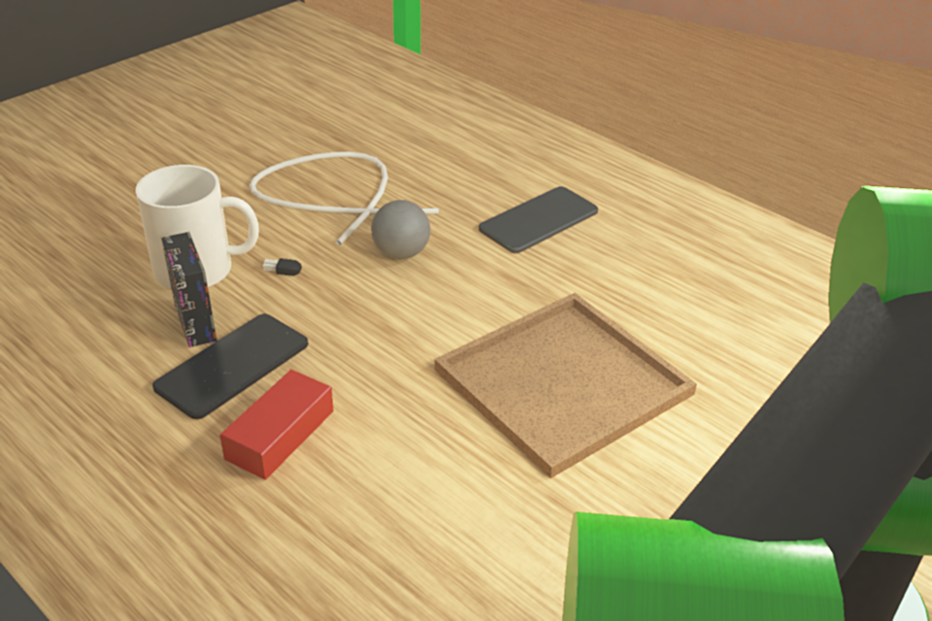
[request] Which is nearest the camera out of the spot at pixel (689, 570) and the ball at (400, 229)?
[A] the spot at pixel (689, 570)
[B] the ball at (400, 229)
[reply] [A] the spot at pixel (689, 570)
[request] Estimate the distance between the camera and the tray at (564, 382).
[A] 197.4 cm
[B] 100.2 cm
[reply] [B] 100.2 cm
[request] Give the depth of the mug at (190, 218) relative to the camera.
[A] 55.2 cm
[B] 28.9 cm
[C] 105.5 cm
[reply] [C] 105.5 cm
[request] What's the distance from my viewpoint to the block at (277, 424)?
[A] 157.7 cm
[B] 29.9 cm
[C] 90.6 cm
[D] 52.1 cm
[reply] [C] 90.6 cm
